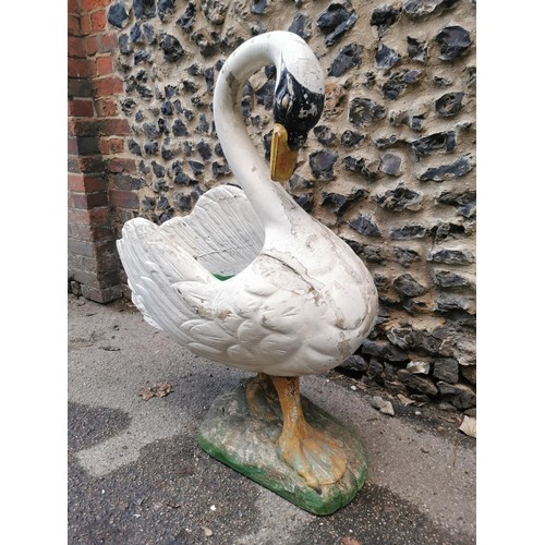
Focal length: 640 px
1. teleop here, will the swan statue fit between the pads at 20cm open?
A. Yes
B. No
B
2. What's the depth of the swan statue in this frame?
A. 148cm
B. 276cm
A
